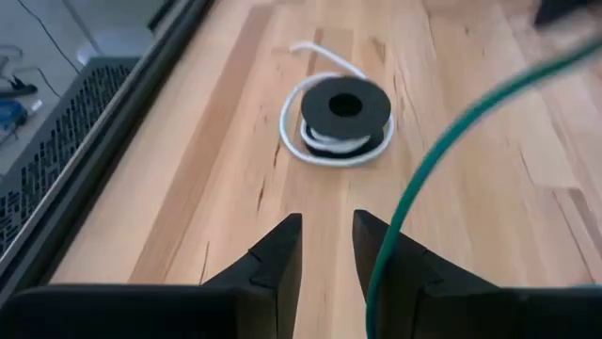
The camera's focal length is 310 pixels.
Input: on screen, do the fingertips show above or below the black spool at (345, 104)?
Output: below
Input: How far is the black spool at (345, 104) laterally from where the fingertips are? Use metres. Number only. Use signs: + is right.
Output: +0.023
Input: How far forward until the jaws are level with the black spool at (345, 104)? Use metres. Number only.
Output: 0.149
